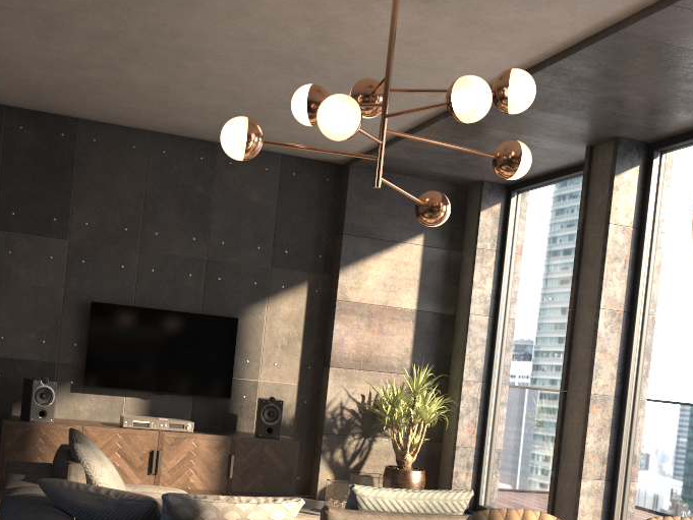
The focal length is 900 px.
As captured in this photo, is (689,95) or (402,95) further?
(402,95)

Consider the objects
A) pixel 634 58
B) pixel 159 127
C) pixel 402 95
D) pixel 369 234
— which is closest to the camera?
pixel 634 58

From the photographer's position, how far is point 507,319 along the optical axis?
8114 mm

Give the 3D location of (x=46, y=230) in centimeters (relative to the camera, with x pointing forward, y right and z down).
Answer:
(745, -248, -24)

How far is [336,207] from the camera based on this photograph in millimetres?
8353

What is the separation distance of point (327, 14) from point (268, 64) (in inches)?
38.1

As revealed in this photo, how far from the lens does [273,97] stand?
6.52m

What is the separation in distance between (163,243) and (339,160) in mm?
1749

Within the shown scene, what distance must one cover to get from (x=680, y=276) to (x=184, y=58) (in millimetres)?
3532

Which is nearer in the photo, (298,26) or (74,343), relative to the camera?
(298,26)

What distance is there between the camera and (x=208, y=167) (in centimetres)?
796

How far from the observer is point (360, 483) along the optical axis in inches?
207

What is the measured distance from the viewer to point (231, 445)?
7.31 meters

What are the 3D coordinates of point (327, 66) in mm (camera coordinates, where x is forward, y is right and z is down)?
(5770, -123, -1179)

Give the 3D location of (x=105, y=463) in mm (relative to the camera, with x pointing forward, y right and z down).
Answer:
(4031, -1114, 932)

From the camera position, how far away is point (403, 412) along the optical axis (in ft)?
26.1

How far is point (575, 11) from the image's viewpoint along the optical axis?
4628 mm

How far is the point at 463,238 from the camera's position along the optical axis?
856 cm

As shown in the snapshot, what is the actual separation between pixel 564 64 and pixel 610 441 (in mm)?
2683

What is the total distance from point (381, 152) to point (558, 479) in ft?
11.3

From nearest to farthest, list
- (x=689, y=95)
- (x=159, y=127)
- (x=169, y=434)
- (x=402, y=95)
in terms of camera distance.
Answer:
(x=689, y=95)
(x=402, y=95)
(x=169, y=434)
(x=159, y=127)

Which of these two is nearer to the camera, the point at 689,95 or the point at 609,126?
the point at 689,95

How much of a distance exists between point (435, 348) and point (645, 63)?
3863mm
